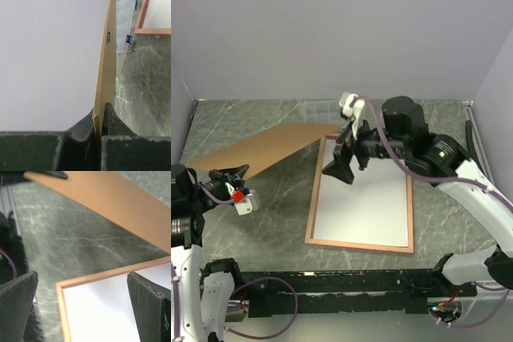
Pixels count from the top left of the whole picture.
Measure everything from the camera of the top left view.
Which is the far one, the spot at (168, 105) or the spot at (146, 13)? Reply in plain English.

The more distant is the spot at (146, 13).

What's the distance from my viewpoint to the spot at (162, 129)? I need it in m. Reply in plain English.

0.380 metres.

How far from the camera would you say the spot at (49, 60) is? I need it in m. Reply in plain English.

0.625 metres.

